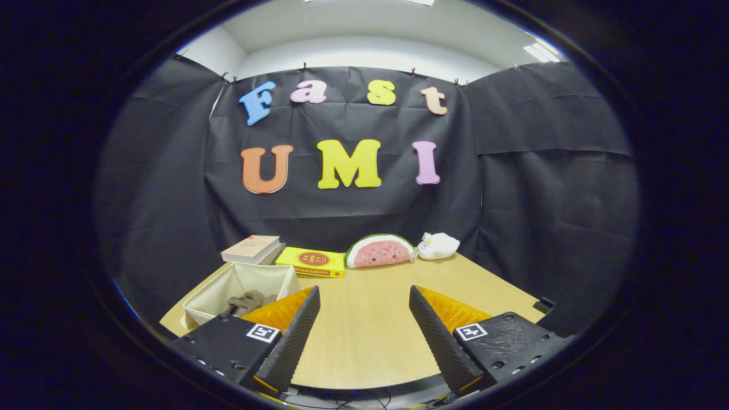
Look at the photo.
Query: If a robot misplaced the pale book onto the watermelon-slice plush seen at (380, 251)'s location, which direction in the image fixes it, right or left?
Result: left
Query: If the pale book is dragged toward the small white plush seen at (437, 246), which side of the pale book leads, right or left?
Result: right
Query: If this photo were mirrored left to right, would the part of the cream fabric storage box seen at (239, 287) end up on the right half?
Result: yes
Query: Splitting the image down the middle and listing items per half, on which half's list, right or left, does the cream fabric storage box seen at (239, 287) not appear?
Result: right
